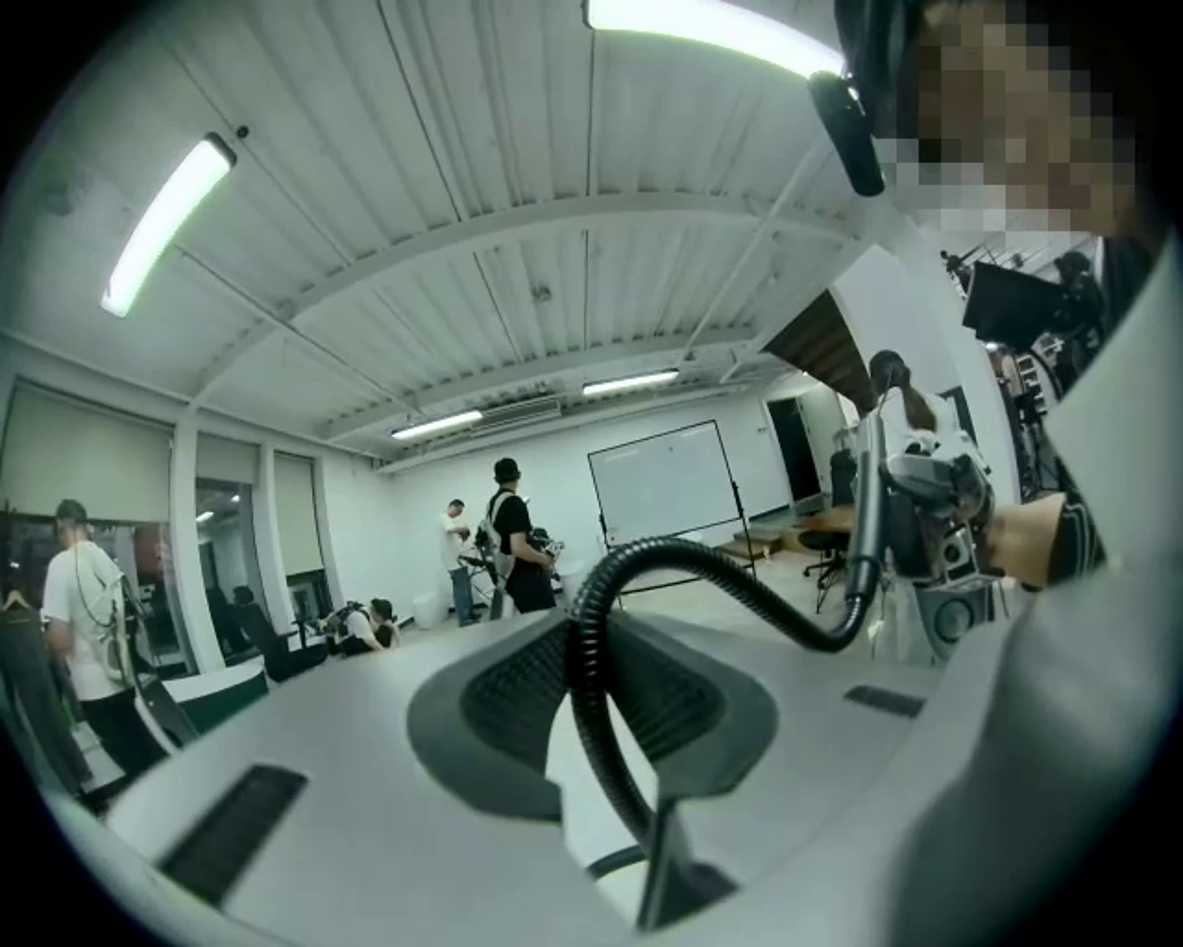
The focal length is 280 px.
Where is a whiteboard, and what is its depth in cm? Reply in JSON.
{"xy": [664, 479], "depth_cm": 233.0}
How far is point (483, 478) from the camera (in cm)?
403.6
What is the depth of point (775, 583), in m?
2.346
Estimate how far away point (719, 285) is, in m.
2.079
